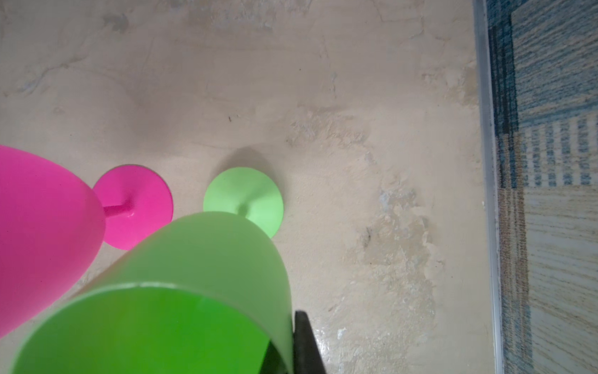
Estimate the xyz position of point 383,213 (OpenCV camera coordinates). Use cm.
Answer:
(9.1, 2.7, 26.0)

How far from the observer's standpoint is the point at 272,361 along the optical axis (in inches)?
2.66

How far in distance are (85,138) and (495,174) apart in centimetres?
47.9

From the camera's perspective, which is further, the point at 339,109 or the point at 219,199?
the point at 339,109

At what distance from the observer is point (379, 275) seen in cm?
25.9

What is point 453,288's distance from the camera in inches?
10.70

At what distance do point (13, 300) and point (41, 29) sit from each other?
0.257 metres

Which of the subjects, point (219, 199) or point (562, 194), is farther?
point (562, 194)

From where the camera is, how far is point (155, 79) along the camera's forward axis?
0.227m

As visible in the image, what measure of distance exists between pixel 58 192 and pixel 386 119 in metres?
0.264

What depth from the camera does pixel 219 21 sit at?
236 mm

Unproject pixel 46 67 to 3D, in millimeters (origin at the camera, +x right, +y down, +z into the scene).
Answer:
(-231, -102, 213)

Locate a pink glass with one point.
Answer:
[22,233]

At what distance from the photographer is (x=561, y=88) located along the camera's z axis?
25.9cm

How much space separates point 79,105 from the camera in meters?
0.217

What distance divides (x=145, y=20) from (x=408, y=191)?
1.011 ft

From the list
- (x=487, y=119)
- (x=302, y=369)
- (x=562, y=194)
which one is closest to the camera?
(x=302, y=369)

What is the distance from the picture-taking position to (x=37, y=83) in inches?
8.34
